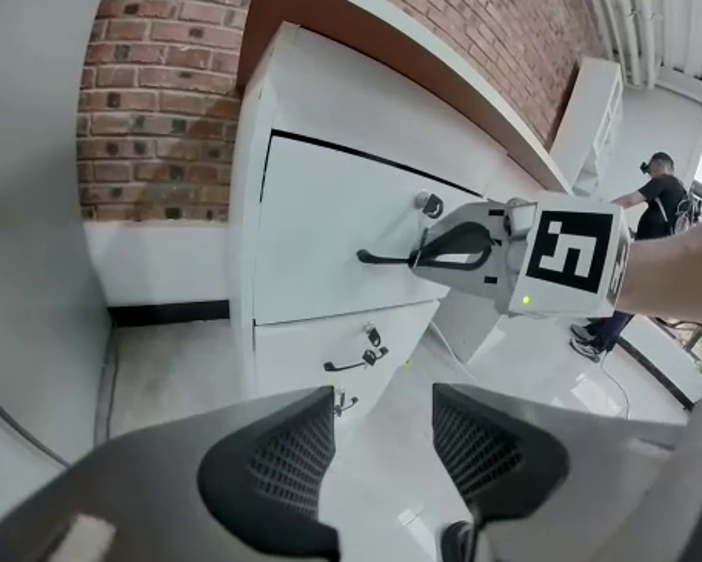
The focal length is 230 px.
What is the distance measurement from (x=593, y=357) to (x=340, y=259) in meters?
1.952

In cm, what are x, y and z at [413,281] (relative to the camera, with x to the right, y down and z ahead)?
(9.5, 0.0, 34.8)

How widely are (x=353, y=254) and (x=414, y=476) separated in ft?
2.124

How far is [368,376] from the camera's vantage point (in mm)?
450

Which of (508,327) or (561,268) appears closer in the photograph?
(561,268)

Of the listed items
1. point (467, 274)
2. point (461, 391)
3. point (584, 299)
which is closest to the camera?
point (461, 391)

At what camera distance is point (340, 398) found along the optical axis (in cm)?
44.4

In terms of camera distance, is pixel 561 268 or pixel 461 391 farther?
pixel 561 268

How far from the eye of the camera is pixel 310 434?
0.267 feet

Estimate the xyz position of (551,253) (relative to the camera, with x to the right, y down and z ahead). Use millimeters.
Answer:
(139, -19, 126)

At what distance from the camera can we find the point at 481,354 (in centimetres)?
96.2

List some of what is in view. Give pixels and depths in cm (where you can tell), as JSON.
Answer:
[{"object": "handle", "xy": [379, 257], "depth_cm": 27.3}, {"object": "brick wall", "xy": [176, 40]}, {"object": "white drawer cabinet", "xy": [313, 217], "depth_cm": 21.6}]

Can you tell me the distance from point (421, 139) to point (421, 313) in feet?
0.942

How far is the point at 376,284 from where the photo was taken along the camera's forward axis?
1.022 ft

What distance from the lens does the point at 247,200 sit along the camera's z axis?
7.08 inches

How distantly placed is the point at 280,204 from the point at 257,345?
17.0 cm

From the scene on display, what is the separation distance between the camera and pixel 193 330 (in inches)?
28.72

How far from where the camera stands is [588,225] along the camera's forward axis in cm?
10.3
